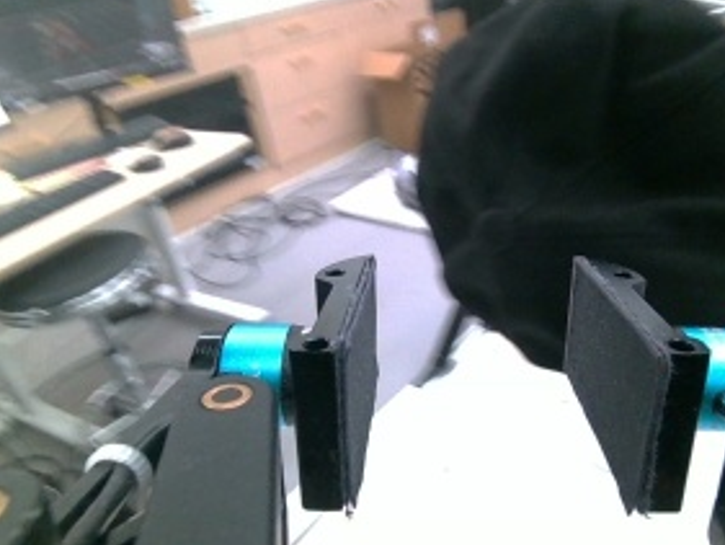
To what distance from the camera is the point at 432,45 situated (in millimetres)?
2853

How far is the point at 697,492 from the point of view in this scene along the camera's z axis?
1.511ft

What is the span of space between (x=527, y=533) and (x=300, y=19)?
109.24 inches

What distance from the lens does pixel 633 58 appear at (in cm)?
24.3

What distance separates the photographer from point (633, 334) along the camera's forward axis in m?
0.080

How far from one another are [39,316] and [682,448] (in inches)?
49.59

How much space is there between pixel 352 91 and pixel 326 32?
0.338 meters

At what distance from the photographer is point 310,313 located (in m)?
1.929

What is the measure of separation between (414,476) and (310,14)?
272.4 cm

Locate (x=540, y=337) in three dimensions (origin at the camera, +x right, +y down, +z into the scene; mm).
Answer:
(95, 34, 291)

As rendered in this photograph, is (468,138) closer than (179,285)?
Yes

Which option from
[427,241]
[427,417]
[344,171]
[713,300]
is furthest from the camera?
[344,171]

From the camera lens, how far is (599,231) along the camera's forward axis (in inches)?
9.87

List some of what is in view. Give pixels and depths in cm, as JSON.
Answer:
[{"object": "keyboard", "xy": [32, 213], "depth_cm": 130.6}, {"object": "hat", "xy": [625, 161], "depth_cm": 25.0}]

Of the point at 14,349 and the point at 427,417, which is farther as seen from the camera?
the point at 14,349

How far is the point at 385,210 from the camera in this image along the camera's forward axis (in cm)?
246.2

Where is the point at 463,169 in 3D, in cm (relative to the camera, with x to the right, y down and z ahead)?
(5.3, -5.4, 28.9)

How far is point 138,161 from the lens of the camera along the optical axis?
147.1 cm
